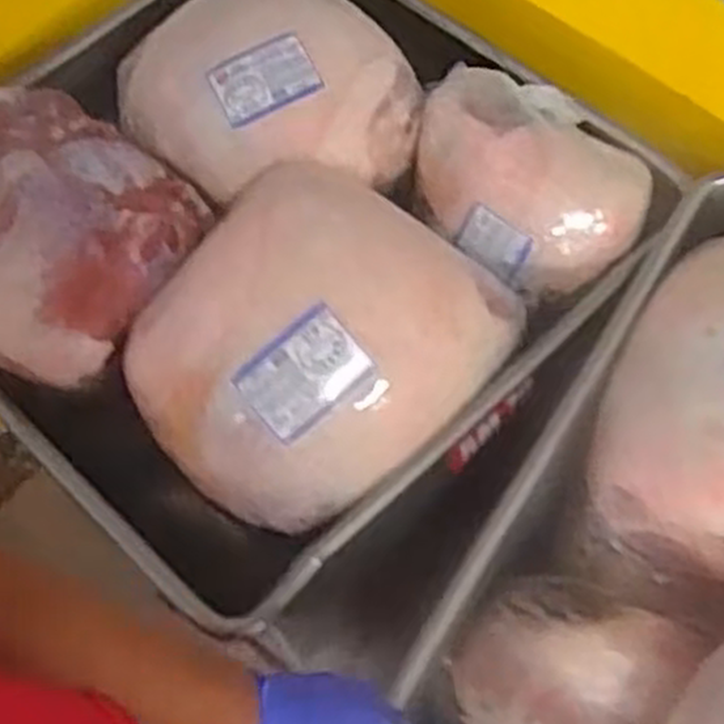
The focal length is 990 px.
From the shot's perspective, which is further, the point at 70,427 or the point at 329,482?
the point at 70,427

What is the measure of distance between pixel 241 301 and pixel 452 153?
28.8 cm

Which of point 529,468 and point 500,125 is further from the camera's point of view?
point 500,125

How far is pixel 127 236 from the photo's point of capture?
925 mm

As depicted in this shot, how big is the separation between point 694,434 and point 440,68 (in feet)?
1.677

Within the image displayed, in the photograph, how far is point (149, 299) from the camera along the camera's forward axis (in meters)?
0.909

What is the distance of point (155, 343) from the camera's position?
34.52 inches

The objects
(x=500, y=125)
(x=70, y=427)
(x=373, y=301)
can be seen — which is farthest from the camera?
(x=70, y=427)

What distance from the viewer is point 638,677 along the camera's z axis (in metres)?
0.822

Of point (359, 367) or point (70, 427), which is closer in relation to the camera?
point (359, 367)

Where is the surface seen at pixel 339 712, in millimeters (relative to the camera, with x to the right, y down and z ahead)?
(-14, 227, 668)

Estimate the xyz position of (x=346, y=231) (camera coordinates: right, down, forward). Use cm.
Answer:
(-1.3, -11.0, 82.5)

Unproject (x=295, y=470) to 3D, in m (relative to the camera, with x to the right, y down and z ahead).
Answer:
(-0.057, 0.092, 0.870)

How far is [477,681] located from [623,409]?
0.263 m

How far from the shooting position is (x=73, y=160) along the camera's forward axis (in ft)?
3.140

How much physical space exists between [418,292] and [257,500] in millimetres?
232

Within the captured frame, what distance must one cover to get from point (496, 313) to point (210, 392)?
26.7 centimetres

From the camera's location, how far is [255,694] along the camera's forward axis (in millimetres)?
623

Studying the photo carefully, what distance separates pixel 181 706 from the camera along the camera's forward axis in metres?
0.612

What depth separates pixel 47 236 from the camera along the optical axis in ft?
2.990

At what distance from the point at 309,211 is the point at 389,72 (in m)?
0.285

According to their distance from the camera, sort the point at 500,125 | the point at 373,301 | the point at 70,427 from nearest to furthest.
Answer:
the point at 373,301 → the point at 500,125 → the point at 70,427

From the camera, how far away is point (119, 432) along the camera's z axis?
42.23 inches
